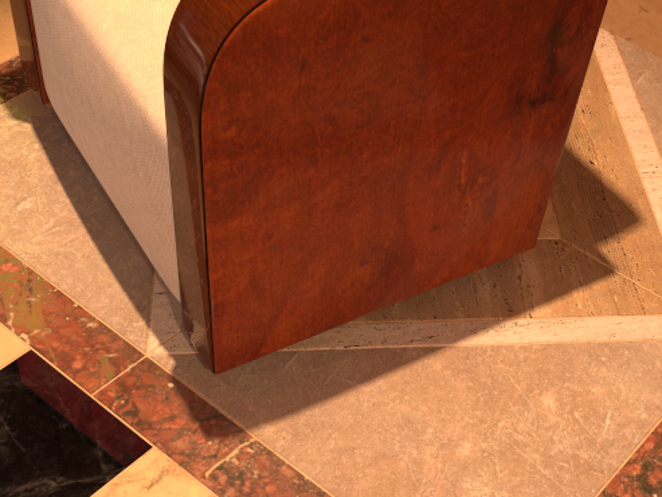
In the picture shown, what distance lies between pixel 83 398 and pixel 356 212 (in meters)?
0.43

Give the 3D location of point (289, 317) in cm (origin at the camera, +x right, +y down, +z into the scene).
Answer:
(-5, 9, 155)

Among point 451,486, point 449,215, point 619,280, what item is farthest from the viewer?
point 619,280

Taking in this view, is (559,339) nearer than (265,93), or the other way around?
(265,93)

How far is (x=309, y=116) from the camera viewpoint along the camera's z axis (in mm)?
1339

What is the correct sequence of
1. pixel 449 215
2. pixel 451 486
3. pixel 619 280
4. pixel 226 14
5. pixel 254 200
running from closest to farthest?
pixel 226 14 < pixel 254 200 < pixel 451 486 < pixel 449 215 < pixel 619 280

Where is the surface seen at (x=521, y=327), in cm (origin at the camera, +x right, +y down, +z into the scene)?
(27, 11, 168)

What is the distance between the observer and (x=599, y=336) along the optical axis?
5.49 ft

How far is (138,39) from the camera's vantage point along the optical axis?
1528mm

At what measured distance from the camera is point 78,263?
1754 millimetres

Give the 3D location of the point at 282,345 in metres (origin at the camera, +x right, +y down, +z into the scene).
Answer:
(-0.06, 0.13, 1.58)

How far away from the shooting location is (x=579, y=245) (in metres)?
1.81

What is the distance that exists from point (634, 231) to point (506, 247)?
0.26m

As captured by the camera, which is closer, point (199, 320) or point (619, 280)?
point (199, 320)

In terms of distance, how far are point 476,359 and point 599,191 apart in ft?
1.41

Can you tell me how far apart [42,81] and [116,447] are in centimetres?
67

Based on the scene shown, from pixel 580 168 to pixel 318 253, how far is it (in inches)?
24.8

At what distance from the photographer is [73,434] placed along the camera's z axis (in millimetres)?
1538

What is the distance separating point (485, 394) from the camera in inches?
62.7

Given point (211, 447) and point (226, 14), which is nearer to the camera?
point (226, 14)

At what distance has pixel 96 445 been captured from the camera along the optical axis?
153 centimetres

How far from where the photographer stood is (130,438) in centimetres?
153

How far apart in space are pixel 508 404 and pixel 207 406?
1.30ft
